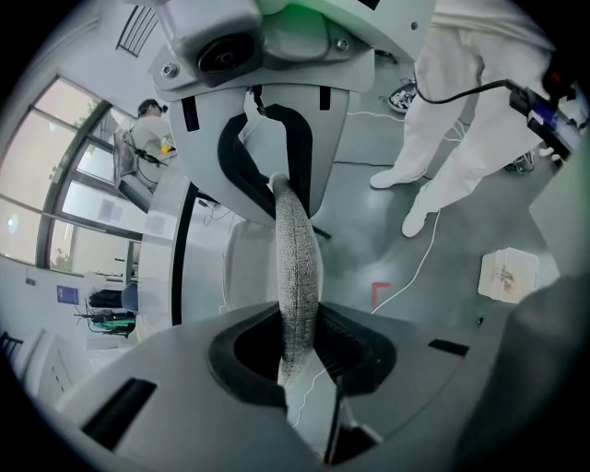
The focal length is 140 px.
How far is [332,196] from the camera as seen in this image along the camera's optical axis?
924 mm

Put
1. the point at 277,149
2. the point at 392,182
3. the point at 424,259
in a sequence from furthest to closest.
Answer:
the point at 277,149 > the point at 392,182 > the point at 424,259

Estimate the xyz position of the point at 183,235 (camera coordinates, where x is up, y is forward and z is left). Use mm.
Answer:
(-4, 339, 326)

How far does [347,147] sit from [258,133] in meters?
1.205

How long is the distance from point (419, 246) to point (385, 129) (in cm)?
90.6

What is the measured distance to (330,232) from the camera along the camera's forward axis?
0.886 meters

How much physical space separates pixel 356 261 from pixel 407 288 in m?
0.336

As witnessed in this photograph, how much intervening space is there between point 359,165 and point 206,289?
1852 millimetres

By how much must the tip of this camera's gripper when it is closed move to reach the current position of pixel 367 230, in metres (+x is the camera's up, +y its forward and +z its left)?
(0.073, 0.673, -0.418)

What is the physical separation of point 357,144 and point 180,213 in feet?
3.822

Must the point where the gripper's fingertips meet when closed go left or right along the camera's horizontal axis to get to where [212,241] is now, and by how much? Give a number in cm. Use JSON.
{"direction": "left", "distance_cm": 94.6}

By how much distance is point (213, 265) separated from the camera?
1.322 m

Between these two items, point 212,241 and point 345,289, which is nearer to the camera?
point 345,289

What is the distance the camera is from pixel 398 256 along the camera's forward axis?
67.6 centimetres

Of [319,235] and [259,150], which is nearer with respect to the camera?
[319,235]

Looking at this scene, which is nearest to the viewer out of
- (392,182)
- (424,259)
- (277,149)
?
(424,259)

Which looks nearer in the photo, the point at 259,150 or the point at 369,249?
the point at 369,249

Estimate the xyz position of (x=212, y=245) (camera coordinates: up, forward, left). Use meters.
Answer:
(-0.127, 1.396, 0.926)

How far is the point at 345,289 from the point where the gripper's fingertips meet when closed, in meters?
0.779

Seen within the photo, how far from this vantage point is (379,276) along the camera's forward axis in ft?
2.313

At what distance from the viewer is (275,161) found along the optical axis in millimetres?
1220

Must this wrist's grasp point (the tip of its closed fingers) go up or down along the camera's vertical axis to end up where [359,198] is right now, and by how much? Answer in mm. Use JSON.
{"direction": "up", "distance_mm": 283}

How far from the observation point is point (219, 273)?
1246mm

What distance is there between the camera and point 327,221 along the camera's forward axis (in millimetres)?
908

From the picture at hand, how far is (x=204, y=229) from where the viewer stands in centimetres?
155.1

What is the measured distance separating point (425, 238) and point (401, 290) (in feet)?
1.078

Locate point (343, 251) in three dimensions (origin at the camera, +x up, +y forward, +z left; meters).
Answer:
(-0.105, 0.826, -0.288)
